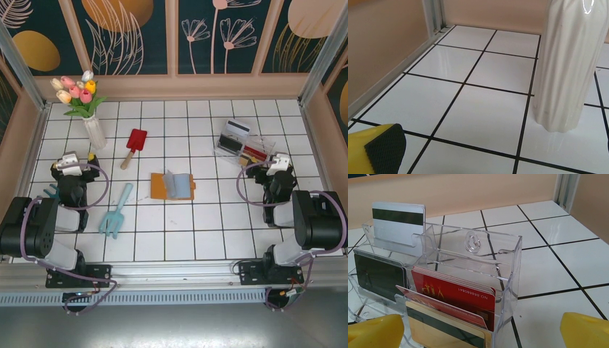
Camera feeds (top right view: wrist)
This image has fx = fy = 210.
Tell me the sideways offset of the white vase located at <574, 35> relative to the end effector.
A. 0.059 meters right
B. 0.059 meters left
A
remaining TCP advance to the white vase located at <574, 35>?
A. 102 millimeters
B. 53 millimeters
A
